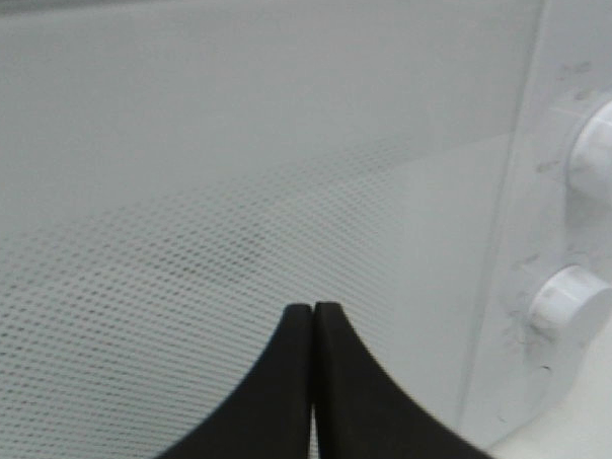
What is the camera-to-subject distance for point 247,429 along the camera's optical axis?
0.070m

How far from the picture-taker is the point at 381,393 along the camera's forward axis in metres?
0.081

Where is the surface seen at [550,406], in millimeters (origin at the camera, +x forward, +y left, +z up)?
(289, -139, -100)

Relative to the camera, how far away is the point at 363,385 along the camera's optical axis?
0.272ft

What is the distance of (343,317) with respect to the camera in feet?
0.354

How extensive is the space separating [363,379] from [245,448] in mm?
26

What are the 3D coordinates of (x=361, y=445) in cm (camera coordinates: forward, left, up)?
(6.6, -0.7, -2.8)

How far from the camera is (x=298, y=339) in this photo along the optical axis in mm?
98

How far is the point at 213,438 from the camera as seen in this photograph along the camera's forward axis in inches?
2.68

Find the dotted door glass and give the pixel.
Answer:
(192, 241)

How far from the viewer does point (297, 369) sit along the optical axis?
88mm

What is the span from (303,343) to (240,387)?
1.7 centimetres

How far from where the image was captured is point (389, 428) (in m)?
0.070

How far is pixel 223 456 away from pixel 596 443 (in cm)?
29.4
